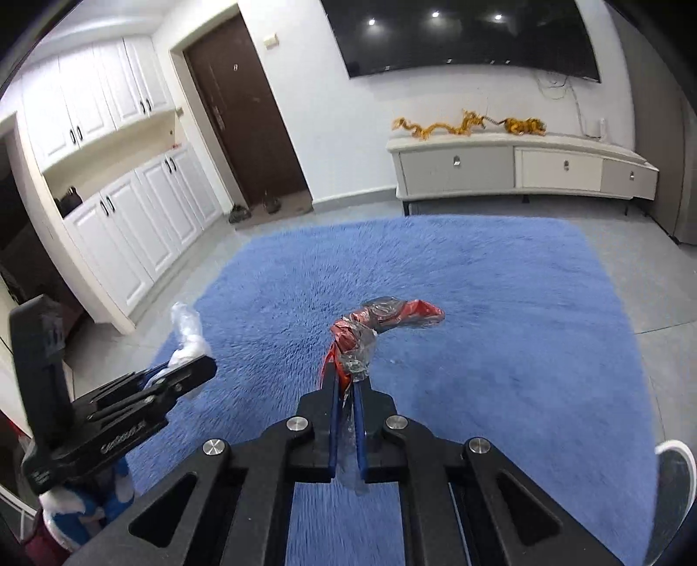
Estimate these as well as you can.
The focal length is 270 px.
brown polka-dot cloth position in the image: not in frame
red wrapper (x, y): (375,322)
